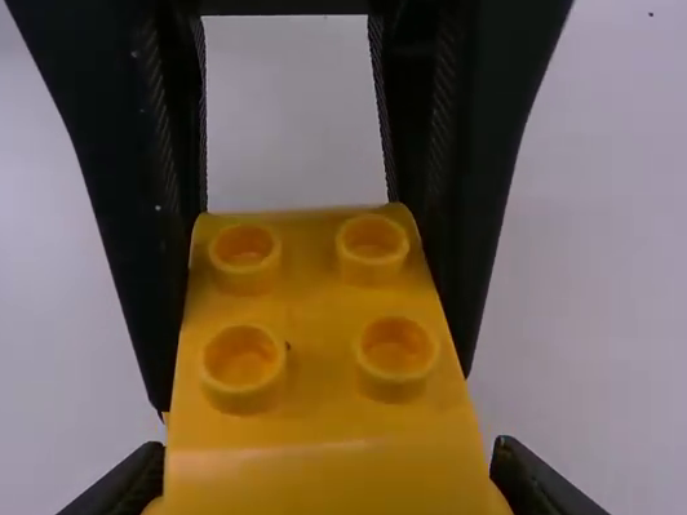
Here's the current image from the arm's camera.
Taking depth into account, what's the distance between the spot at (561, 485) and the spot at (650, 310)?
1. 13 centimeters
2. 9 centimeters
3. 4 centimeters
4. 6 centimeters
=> 2
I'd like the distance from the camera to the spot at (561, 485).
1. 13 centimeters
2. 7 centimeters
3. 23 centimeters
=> 2
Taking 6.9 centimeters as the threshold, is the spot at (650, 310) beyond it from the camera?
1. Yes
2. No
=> 1
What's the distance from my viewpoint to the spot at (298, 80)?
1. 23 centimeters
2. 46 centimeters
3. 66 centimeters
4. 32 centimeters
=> 1
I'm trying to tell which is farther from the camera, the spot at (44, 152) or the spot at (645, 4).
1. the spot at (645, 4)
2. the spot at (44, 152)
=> 1
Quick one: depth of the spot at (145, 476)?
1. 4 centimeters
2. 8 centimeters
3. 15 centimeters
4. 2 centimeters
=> 2
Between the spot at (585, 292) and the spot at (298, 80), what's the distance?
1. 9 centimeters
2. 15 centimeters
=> 2
